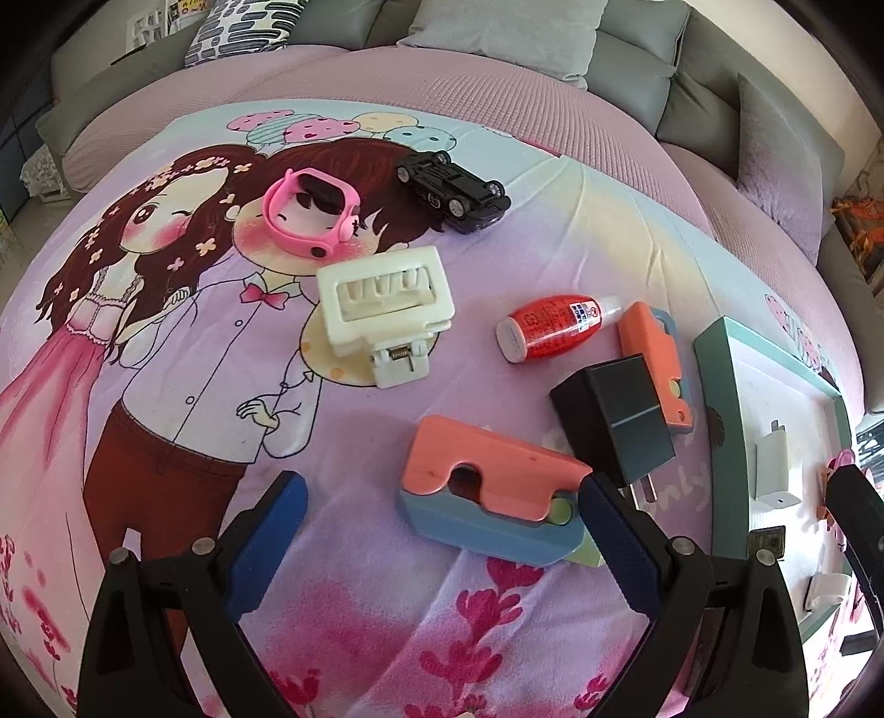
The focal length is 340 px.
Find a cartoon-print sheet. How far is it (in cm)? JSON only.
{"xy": [170, 370], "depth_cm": 11.8}
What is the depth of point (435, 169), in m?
0.171
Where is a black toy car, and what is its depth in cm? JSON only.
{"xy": [471, 202], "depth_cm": 15.9}
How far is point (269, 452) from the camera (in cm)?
11.4
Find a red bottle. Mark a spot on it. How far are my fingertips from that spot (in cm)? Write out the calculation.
Where the fingertips would meet: pixel (439, 468), depth ≈ 13.1 cm
Red bottle: pixel (551, 325), depth ≈ 14.0 cm
Forward = object depth - fingertip depth = 14.0 - 13.1 = 0.9 cm
Right of the fingertips ≈ 4.8 cm
Down from the fingertips ≈ -5.8 cm
Distance = √(forward² + right² + down²) = √(0.9² + 4.8² + (-5.8)²) = 7.6 cm
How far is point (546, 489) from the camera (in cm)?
10.7
